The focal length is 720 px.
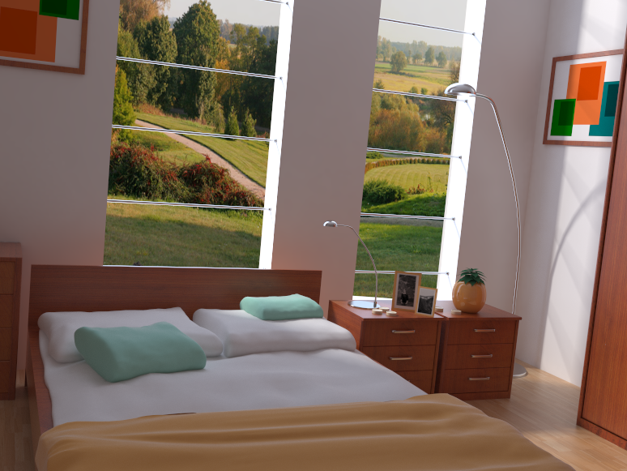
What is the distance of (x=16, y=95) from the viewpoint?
128 inches

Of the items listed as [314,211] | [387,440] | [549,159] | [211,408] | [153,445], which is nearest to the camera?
[153,445]

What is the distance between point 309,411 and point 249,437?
0.29 metres

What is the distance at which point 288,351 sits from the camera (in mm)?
3070

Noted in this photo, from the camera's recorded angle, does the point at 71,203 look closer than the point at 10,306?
No

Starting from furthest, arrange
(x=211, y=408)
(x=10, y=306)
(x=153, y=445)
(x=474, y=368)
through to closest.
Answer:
(x=474, y=368) > (x=10, y=306) > (x=211, y=408) > (x=153, y=445)

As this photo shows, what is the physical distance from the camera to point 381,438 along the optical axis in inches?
85.0

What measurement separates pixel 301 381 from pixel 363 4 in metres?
2.18

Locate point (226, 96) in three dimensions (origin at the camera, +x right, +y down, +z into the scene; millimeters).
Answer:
(-705, -1122, 5760)

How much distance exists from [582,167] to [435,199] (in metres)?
2.14

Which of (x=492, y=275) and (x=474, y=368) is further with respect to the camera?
(x=492, y=275)

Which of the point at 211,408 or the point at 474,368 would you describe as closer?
the point at 211,408

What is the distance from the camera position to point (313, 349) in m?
3.12

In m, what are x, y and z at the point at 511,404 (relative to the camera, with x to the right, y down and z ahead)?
(0.99, 0.84, 3.68)

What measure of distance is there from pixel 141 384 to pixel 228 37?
3.85m

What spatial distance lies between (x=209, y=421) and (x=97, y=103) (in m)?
1.87

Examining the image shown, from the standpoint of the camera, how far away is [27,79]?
3261 millimetres

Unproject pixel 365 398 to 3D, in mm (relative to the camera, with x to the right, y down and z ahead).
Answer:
(185, 579, 2590)

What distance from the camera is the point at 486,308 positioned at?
3.84 meters

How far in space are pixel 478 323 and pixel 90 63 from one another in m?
2.28

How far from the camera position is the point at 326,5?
380 cm

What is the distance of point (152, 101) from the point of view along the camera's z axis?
18.2ft

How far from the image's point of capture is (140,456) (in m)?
1.88
